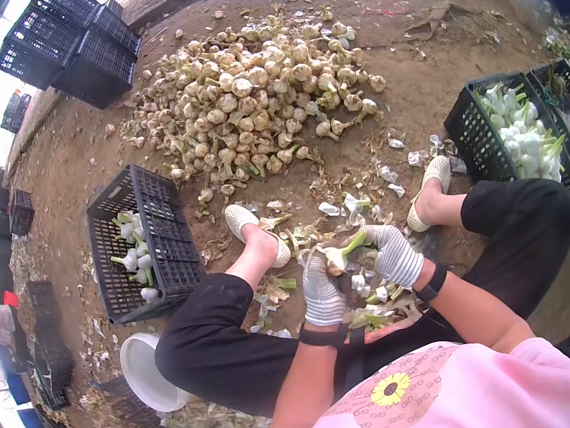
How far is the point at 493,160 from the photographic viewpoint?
46.8 centimetres

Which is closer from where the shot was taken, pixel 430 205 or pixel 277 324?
pixel 430 205

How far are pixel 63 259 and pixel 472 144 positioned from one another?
6.667ft

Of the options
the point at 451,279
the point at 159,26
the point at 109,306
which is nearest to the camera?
the point at 451,279

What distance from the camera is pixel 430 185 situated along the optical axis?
57.5cm

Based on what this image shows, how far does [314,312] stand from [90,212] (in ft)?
2.695

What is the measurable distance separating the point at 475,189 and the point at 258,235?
1.769 ft

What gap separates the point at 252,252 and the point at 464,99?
0.687 metres

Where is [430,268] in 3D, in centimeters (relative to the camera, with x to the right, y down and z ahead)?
(20.8, 7.7, 30.3)

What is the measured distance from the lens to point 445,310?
28.6 centimetres

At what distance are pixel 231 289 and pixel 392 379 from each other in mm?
339

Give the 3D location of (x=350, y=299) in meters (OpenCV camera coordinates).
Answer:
(0.182, 0.233, 0.637)

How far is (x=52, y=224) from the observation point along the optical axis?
114.0cm

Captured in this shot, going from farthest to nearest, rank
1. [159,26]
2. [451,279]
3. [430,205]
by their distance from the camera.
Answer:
[159,26], [430,205], [451,279]

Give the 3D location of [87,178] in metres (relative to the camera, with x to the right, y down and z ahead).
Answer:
(-1.108, -0.208, 1.050)

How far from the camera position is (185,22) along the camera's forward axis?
1038mm

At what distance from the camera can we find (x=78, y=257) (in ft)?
3.254

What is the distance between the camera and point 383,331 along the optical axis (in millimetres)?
467

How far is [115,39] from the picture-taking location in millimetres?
896

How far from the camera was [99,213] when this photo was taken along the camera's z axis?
709 millimetres

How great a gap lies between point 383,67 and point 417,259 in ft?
2.445

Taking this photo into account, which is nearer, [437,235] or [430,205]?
[430,205]

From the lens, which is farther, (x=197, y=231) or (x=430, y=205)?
(x=197, y=231)
